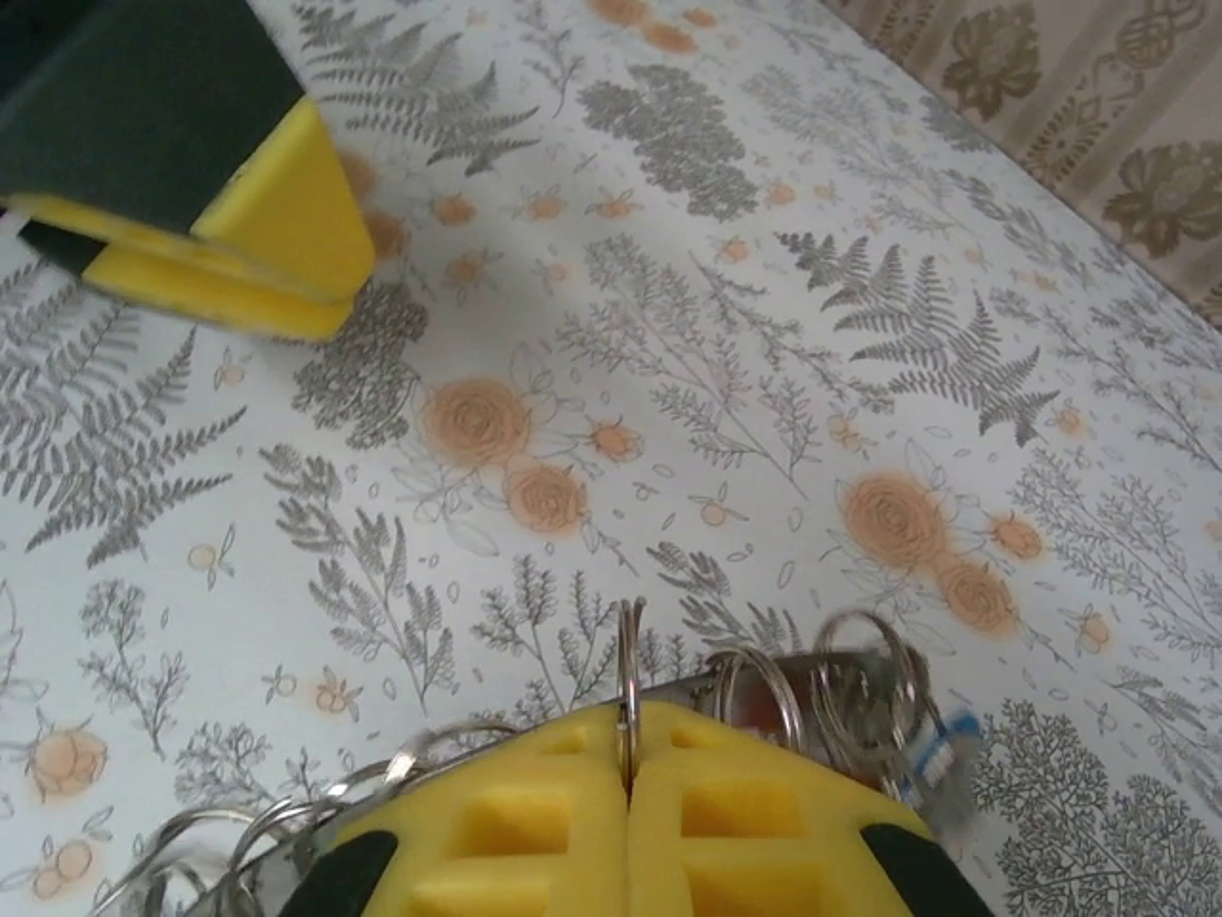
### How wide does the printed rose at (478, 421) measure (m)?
0.041 metres.

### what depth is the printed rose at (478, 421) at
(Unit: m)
0.289 metres.

